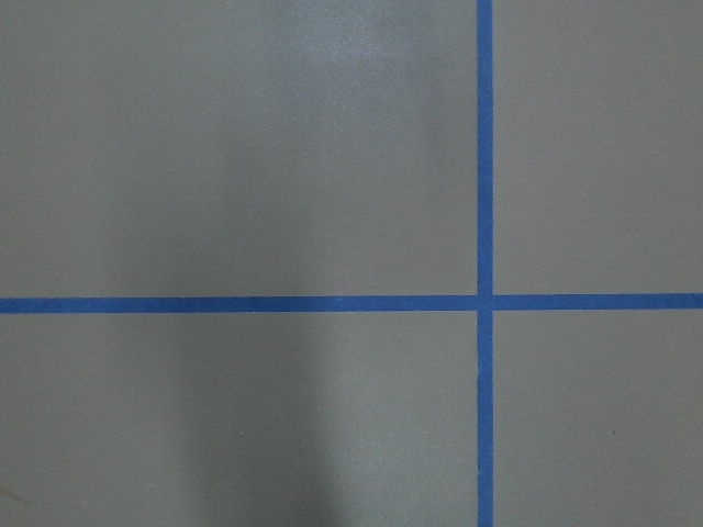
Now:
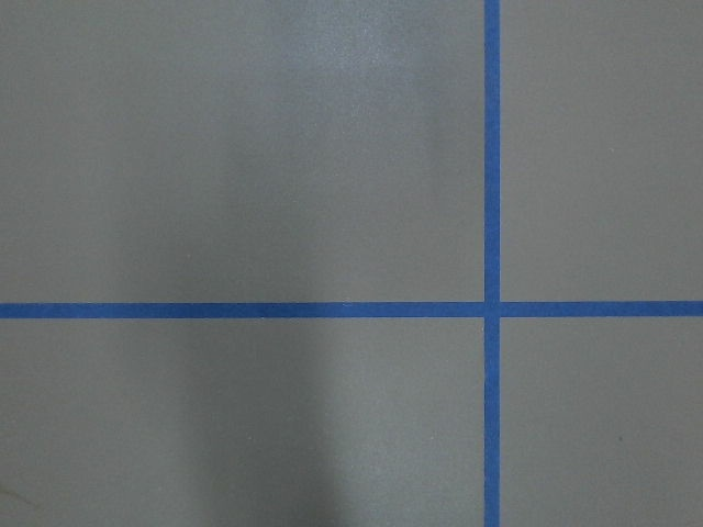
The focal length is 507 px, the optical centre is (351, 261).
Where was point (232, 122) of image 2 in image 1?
[222, 115]
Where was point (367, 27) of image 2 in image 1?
[358, 19]
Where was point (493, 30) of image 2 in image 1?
[486, 21]
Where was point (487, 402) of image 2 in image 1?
[480, 396]
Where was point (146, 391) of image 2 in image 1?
[137, 386]
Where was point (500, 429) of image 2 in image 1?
[493, 423]
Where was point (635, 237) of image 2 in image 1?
[629, 230]
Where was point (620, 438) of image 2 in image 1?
[613, 431]
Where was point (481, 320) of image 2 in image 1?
[474, 313]
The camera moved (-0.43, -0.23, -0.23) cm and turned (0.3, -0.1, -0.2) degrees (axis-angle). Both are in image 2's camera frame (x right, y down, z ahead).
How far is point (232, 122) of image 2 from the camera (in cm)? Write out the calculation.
In image 1: (222, 115)
Lens distortion: small
Without the rotation = (222, 115) rotated by (-0.3, 0.1, 0.2) degrees = (224, 117)
Shift in x = 224 − 232 = -8 px, too small to triangulate
Estimated depth ≈ 32.9 cm
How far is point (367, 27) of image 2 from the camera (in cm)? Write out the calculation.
In image 1: (358, 19)
Lens distortion: small
Without the rotation = (358, 19) rotated by (-0.3, 0.1, 0.2) degrees = (360, 22)
Shift in x = 360 − 367 = -7 px, too small to triangulate
Estimated depth ≈ 32.9 cm
